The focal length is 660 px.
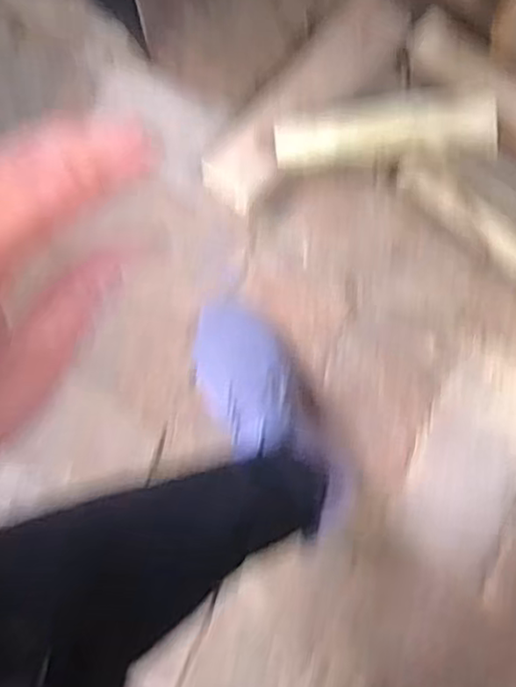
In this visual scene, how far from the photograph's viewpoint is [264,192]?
0.663 meters

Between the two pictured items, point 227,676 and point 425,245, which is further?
point 227,676

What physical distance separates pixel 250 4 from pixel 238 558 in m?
0.529

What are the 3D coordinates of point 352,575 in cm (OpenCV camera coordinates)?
(10.2, 23.1, 73.7)

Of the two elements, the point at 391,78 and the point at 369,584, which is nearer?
the point at 391,78

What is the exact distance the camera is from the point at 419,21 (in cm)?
58.5

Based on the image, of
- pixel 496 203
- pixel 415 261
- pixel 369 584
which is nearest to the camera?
pixel 496 203

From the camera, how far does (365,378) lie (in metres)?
0.689

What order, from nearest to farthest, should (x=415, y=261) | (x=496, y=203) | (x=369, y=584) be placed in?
(x=496, y=203)
(x=415, y=261)
(x=369, y=584)

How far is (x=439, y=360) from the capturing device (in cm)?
66.8

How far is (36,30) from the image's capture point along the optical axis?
727 mm

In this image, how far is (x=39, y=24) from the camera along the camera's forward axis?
723 millimetres

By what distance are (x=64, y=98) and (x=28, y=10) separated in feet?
0.359

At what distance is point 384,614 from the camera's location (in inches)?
28.94

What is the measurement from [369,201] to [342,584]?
39.7 centimetres

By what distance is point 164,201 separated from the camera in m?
0.695

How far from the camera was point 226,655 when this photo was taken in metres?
0.800

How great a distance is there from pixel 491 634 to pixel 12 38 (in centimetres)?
81.4

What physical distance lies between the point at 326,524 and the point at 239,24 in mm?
533

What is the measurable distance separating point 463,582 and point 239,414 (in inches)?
11.27

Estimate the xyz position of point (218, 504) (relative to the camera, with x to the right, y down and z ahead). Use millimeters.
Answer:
(-24, 106, 499)

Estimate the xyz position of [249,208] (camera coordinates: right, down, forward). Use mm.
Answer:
(-8, -140, 670)

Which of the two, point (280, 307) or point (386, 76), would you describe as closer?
point (386, 76)
